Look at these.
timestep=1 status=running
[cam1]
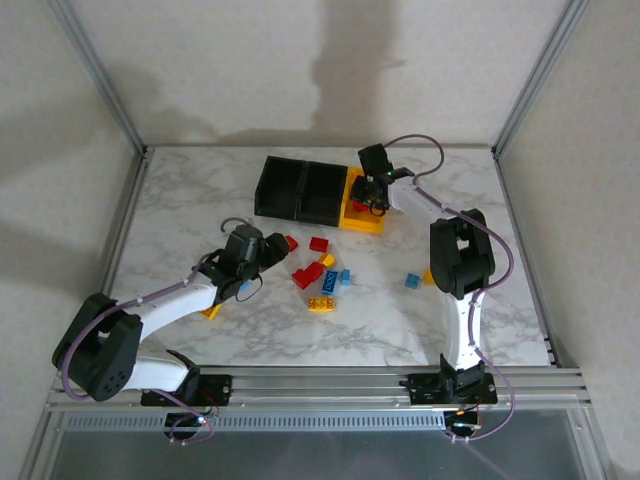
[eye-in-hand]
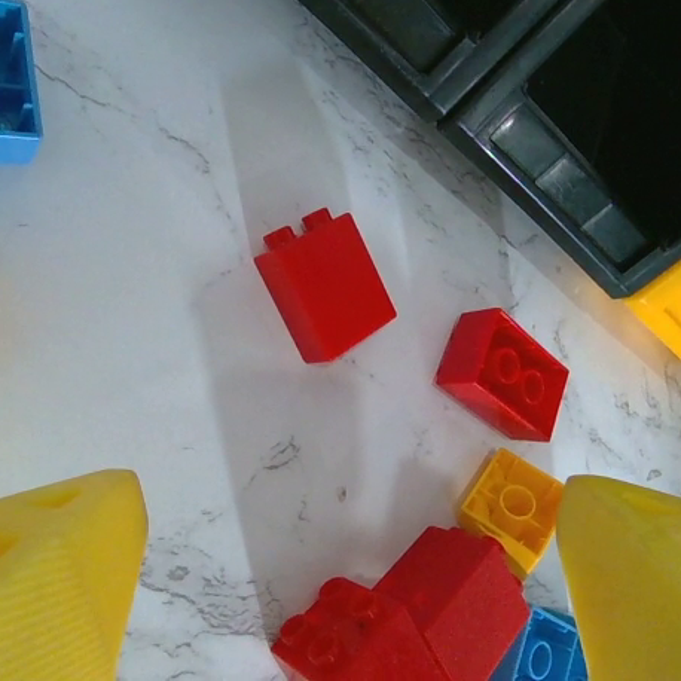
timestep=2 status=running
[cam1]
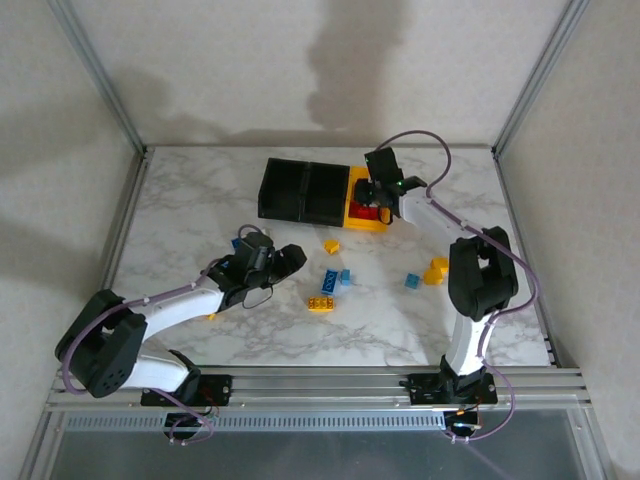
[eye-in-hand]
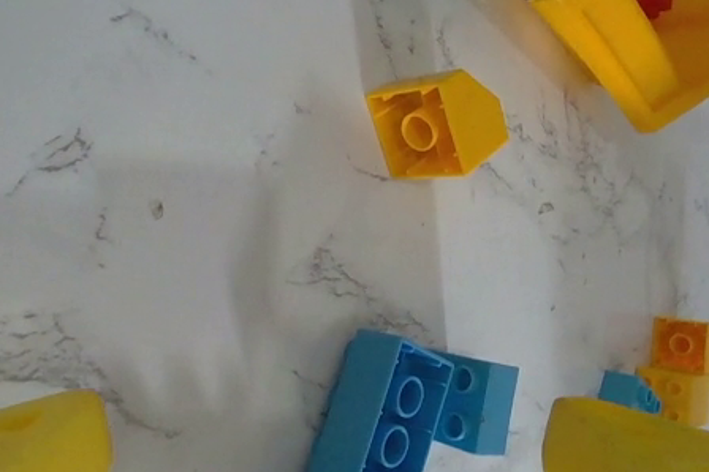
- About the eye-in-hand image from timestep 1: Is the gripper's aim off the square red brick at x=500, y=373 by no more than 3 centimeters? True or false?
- False
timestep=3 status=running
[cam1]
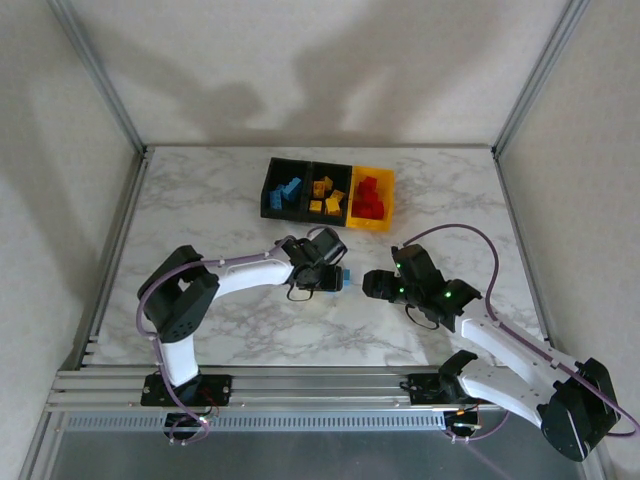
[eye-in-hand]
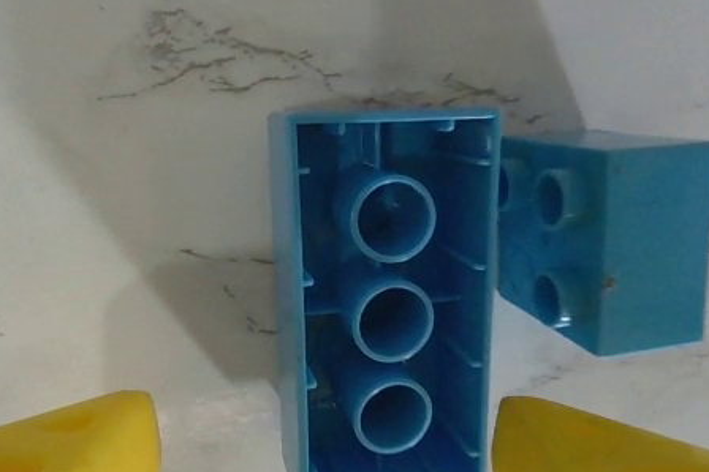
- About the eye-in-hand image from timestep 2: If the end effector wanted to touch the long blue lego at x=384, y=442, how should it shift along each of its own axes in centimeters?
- Go 1.7 centimeters right, 7.6 centimeters down and 6.5 centimeters forward.
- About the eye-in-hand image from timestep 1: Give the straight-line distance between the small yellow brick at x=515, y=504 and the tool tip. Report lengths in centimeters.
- Something like 14.1 centimeters.
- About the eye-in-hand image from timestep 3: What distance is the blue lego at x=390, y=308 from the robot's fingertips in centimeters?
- 2.1 centimeters from the fingertips.
